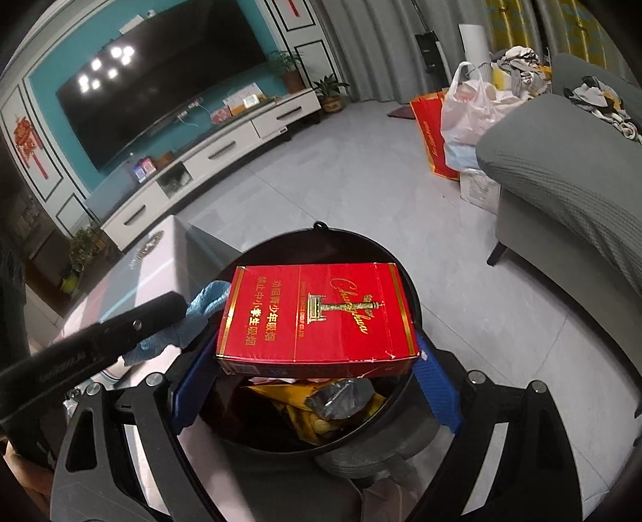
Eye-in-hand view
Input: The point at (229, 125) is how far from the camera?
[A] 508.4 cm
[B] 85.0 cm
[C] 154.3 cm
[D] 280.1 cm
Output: C
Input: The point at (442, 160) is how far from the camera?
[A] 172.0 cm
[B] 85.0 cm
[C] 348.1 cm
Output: B
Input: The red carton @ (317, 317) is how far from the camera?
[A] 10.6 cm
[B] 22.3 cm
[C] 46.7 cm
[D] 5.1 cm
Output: A
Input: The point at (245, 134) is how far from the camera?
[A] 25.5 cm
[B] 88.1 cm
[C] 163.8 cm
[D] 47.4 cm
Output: C
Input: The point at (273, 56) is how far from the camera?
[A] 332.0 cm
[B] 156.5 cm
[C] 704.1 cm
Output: B
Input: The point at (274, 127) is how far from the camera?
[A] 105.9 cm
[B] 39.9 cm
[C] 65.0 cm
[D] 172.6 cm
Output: D
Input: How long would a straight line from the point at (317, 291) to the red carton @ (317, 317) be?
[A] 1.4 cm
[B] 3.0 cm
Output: A
